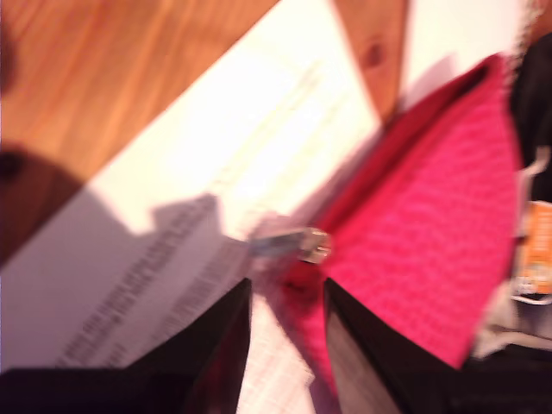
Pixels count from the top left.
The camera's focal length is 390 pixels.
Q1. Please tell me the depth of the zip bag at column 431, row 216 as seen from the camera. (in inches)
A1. I'd estimate 7.0 in.

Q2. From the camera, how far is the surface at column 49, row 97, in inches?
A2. Estimated at 3.8 in.

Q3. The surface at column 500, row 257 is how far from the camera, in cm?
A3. Roughly 23.1 cm.

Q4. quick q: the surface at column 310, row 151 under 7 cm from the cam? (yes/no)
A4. no

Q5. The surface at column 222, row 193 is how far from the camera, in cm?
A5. 13.6 cm.

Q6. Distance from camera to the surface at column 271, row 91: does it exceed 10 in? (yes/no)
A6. no

